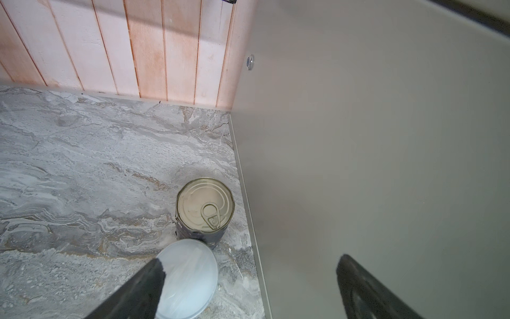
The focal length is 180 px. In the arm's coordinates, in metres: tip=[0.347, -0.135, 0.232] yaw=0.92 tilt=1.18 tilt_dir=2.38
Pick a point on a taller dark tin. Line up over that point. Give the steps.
Taller dark tin: pixel (205, 204)
Spot straight below the gripper: (213, 299)
Error right in the image ≈ -0.026 m
Error up in the image ≈ 0.090 m
Image right, in the arm's axes = (cos(yaw), sin(yaw)) = (cos(0.92), sin(0.92)) = (0.606, 0.796)
Image up, in the arm's axes = (-sin(yaw), cos(yaw)) = (-0.796, 0.606)
Move = error right * image right + error up * image up = -0.026 * (0.606, 0.796) + 0.090 * (-0.796, 0.606) = (-0.087, 0.034) m
New position = tip + move = (0.347, -0.135) + (-0.087, 0.034) = (0.260, -0.101) m
Distance to move = sqrt((-0.087)^2 + 0.034^2) = 0.093 m
Lined up before moving (within 0.02 m)? 0.093 >= 0.02, so no
